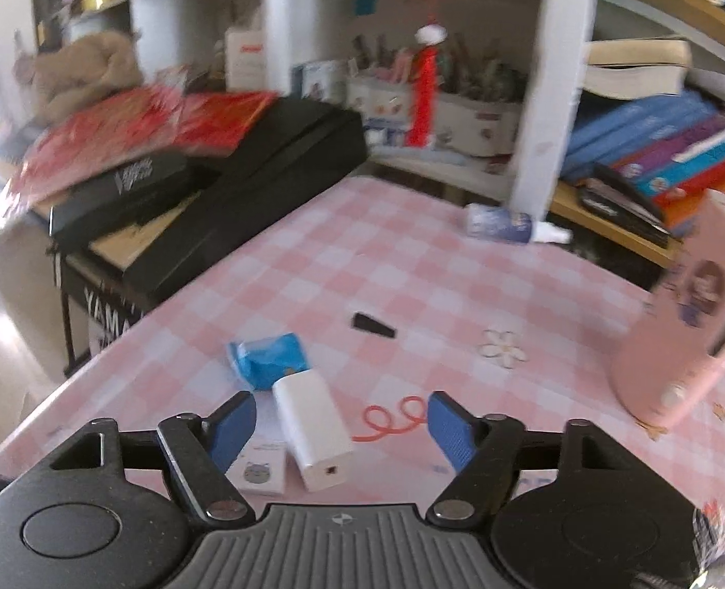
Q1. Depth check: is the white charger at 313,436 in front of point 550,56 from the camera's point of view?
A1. Yes

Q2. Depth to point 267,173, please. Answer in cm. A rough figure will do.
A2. ~37 cm

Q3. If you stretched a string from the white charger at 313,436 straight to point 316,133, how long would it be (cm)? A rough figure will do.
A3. ~36 cm

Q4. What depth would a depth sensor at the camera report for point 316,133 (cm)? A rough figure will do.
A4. ~42 cm

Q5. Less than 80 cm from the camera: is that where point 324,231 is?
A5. Yes

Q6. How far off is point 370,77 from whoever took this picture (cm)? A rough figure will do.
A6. ~56 cm

